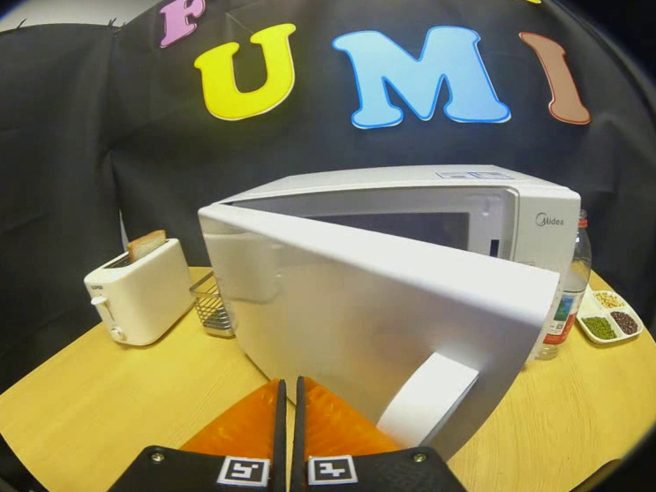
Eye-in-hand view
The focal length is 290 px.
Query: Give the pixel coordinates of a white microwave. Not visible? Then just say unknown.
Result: (429, 202)
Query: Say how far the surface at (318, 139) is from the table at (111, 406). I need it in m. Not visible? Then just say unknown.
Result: 0.723 m
